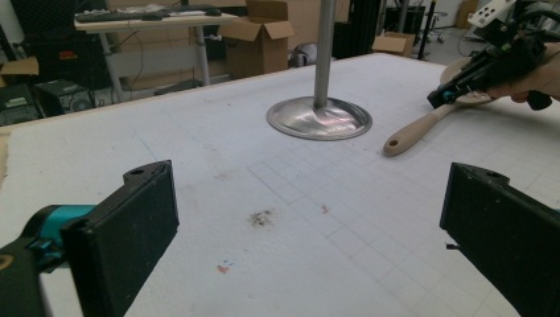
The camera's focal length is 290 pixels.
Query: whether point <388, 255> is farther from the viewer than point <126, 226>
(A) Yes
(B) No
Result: (A) Yes
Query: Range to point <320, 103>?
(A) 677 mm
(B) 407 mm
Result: (B) 407 mm
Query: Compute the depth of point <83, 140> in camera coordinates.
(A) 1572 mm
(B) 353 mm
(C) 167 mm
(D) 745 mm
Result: (B) 353 mm
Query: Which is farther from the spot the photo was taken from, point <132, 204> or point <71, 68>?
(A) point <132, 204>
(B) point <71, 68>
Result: (B) point <71, 68>
